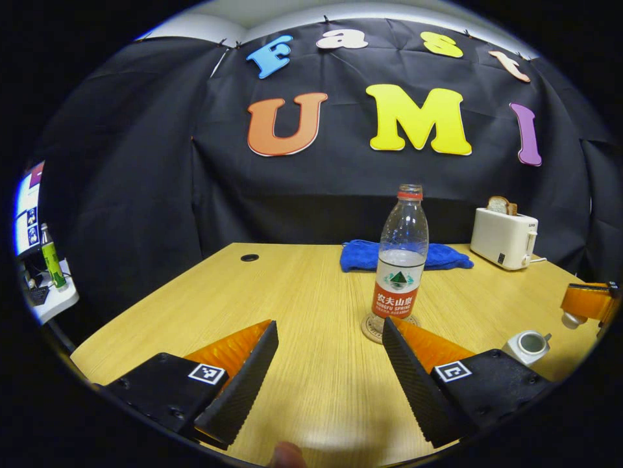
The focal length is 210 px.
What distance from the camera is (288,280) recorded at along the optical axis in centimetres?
42.3

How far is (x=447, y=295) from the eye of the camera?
12.15 inches

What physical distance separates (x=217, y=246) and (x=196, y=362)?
74.6cm

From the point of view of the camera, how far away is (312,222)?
2.149 ft

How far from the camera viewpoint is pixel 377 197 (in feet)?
1.89

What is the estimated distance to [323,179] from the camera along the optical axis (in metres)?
0.61

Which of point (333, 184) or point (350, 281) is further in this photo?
point (333, 184)

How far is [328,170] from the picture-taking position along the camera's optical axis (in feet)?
1.96

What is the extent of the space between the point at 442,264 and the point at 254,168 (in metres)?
0.65

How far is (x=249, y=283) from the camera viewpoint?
408 mm

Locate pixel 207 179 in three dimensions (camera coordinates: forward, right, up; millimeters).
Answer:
(697, -401, 236)

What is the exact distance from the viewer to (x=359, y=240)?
62.3 cm

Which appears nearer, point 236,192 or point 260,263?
point 260,263

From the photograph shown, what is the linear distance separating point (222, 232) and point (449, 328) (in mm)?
758

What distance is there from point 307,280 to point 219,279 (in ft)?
0.66

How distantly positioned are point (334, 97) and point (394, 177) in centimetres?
37.9

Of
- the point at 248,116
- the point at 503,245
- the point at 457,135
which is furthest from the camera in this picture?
the point at 248,116

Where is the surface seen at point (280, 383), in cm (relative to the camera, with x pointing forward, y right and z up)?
(16.4, -3.8, -17.7)

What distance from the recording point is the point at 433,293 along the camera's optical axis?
32.5 centimetres

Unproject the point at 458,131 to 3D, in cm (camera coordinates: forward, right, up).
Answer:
(47.9, 47.3, 39.5)

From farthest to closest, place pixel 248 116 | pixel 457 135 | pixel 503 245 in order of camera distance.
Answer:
pixel 248 116
pixel 457 135
pixel 503 245

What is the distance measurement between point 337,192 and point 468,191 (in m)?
0.44
